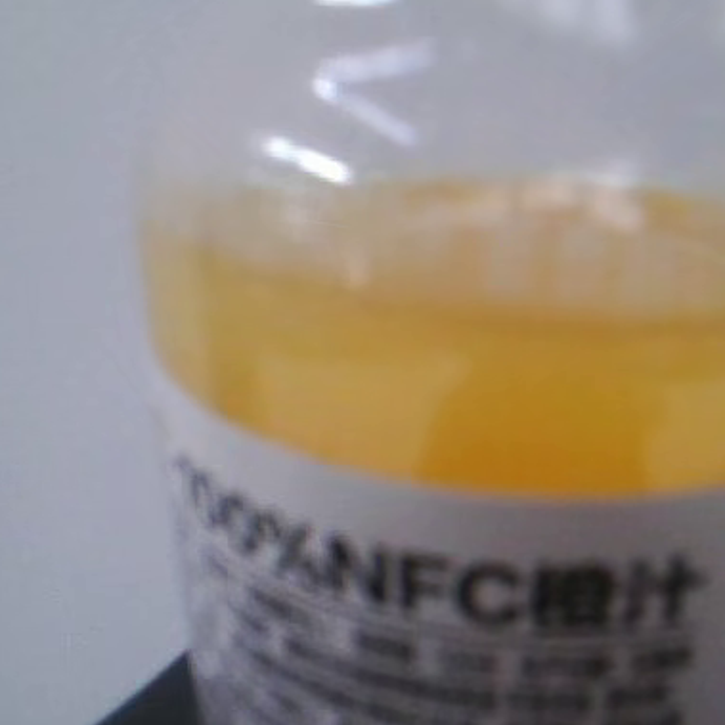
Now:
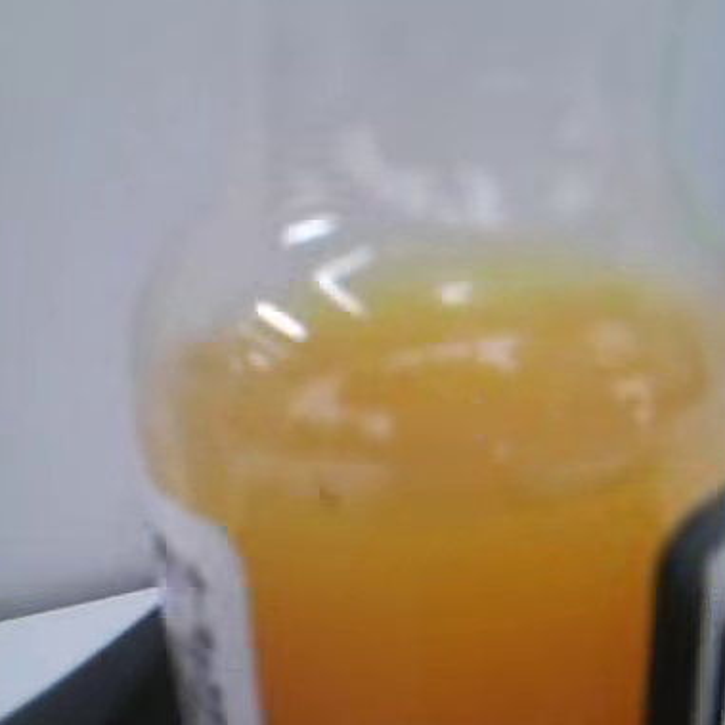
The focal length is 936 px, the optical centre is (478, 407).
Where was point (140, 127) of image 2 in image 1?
[103, 405]
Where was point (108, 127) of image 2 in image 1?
[74, 408]
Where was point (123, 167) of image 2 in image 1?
[87, 439]
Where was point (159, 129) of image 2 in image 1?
[120, 405]
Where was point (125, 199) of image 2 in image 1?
[89, 466]
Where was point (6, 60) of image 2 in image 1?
out of view
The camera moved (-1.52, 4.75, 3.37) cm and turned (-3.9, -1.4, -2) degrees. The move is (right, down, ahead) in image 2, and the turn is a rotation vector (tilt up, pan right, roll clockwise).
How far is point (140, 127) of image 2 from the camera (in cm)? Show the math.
In image 1: (103, 405)
Lens distortion: small
Without the rotation = (103, 405) rotated by (3.9, 1.4, 2) degrees = (130, 329)
Disparity in y = 329 - 127 = 202 px
Pixels from centre = 329 - 407 = -78 px
Depth = (focal length * move down - pixels from centre * move ahead) / disparity = (936 * 4.75 - (-78) * 3.37) / 202 = (4446 - (-262.86)) / 202 = 4708.86 / 202 = 23.3 cm
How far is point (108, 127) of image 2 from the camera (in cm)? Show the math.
In image 1: (74, 408)
Lens distortion: small
Without the rotation = (74, 408) rotated by (3.9, 1.4, 2) degrees = (101, 331)
Disparity in y = 331 - 127 = 204 px
Pixels from centre = 331 - 407 = -76 px
Depth = (focal length * move down - pixels from centre * move ahead) / disparity = (936 * 4.75 - (-76) * 3.37) / 204 = (4446 - (-256.12)) / 204 = 4702.12 / 204 = 23.0 cm
